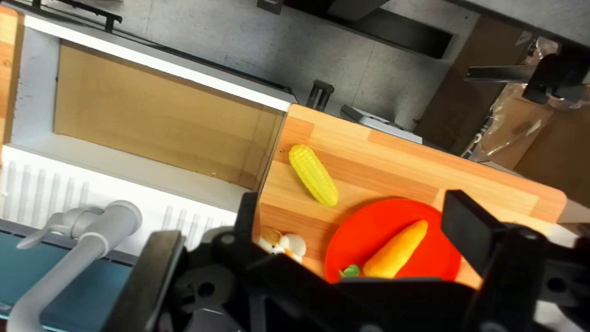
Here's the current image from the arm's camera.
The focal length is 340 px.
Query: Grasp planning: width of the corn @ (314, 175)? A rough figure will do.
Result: 0.03 m
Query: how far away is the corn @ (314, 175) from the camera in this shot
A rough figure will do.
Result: 0.42 m
